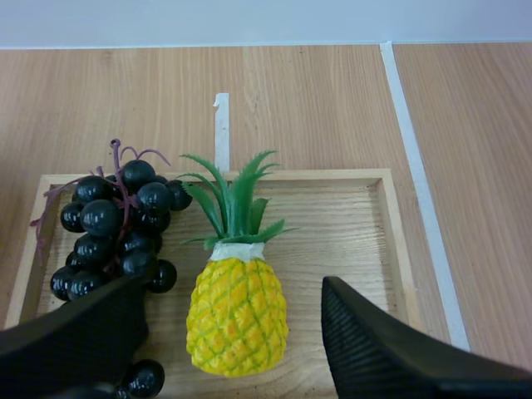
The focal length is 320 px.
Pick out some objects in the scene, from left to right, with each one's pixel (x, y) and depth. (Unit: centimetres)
1. black grape bunch: [122, 216], 18.8 cm
2. yellow toy pineapple: [236, 323], 16.3 cm
3. wooden tray: [348, 222], 24.5 cm

